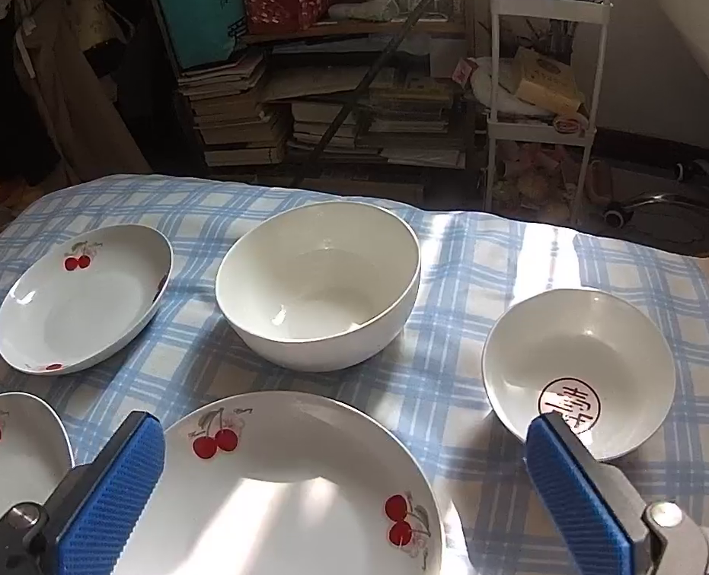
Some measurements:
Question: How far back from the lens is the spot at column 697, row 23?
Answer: 44.3 centimetres

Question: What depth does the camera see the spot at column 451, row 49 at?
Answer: 87.6 centimetres

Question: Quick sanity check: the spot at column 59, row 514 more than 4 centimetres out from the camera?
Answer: Yes

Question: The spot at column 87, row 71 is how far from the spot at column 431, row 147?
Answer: 83.6 centimetres

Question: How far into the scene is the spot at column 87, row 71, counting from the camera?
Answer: 89.4 centimetres

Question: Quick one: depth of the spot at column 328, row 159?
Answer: 109.7 centimetres

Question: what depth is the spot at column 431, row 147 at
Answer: 103.0 centimetres

